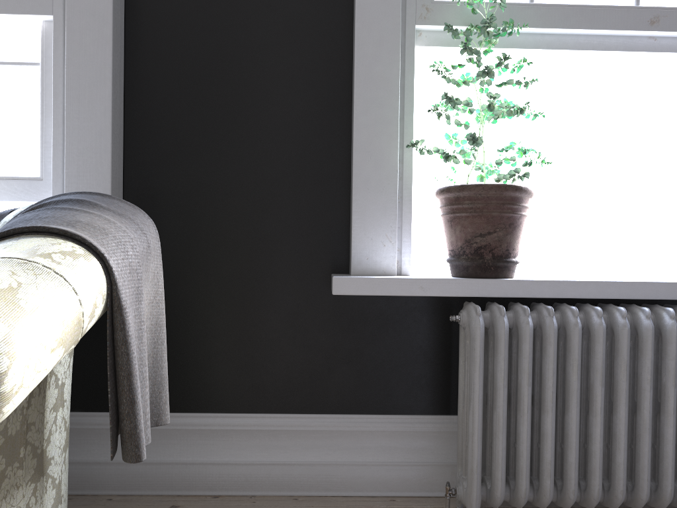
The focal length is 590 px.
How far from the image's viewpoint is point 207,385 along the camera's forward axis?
7.96 feet

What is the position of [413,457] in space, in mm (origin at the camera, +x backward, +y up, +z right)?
(-2433, -795, 311)

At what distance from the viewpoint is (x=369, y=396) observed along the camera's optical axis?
8.02 feet

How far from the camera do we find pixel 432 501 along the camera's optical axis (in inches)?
93.5

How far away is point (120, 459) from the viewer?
240 centimetres

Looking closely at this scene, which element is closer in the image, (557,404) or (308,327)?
(557,404)

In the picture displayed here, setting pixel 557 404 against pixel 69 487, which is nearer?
pixel 557 404

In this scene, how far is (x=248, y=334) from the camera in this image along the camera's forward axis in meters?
2.43

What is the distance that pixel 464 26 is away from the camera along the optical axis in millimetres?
2317

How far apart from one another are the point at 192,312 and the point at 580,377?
154 centimetres

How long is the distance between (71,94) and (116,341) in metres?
1.53

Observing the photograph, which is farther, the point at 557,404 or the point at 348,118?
the point at 348,118

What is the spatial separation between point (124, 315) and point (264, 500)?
1.52m

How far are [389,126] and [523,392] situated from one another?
3.65 ft

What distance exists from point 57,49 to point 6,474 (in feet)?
5.74

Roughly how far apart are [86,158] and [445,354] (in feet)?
5.35

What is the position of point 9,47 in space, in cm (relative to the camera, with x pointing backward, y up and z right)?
(-235, 87, -132)

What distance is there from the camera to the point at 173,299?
2416 millimetres

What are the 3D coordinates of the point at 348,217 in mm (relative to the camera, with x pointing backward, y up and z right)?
(-2427, 200, 42)

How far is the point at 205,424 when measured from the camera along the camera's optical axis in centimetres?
241

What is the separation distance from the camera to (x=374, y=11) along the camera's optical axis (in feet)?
7.46
